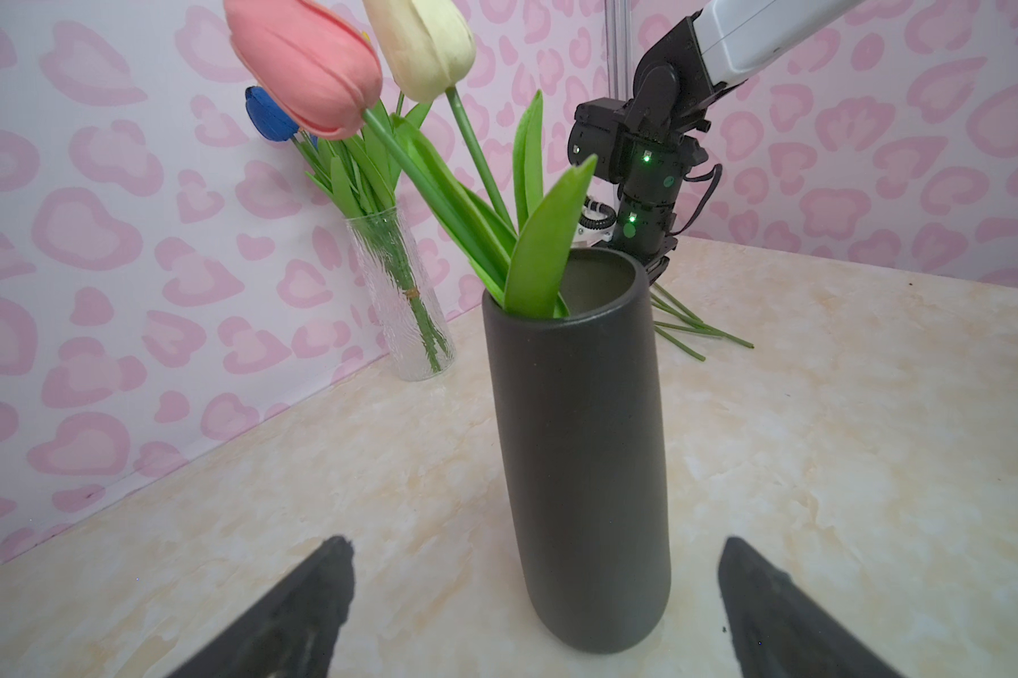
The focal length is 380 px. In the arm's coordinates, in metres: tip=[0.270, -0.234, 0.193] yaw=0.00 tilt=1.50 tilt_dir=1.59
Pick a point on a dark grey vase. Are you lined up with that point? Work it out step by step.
Dark grey vase: at (581, 442)
Spot straight below the gripper: below the picture
Error right in the picture ~ 0.018 m
Error up in the picture ~ 0.056 m
Picture right, in the arm's axes = (cos(yaw), sin(yaw)) = (cos(0.00), sin(0.00)) = (1.000, 0.000)
Picture up, in the arm's axes = (-sin(yaw), cos(yaw)) = (0.000, 1.000)
Move = error right * picture right + error up * picture up = 0.018 * (1.000, 0.000) + 0.056 * (0.000, 1.000) = (0.018, 0.056) m
Goal = tip + move = (0.270, -0.234) + (0.018, 0.056) = (0.288, -0.178) m
Distance to move = sqrt(0.018**2 + 0.056**2) = 0.059 m
Lined up (within 0.02 m)? 0.059 >= 0.02, so no
